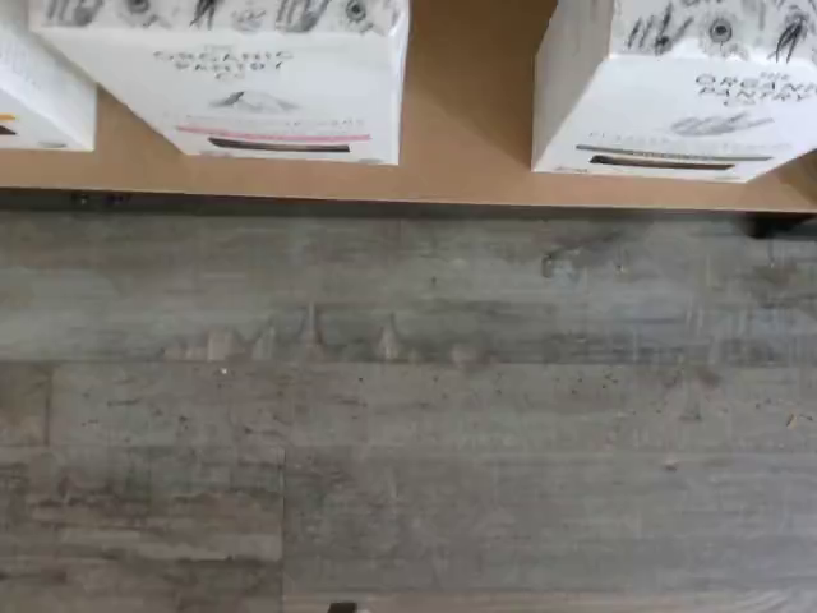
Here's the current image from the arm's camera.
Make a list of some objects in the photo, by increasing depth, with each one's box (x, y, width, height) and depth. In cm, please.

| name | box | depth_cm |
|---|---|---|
| white cardboard box | [534, 0, 283, 183] | 28.1 |
| white cardboard box | [31, 0, 379, 163] | 29.4 |
| white cardboard box | [0, 0, 96, 151] | 37.0 |

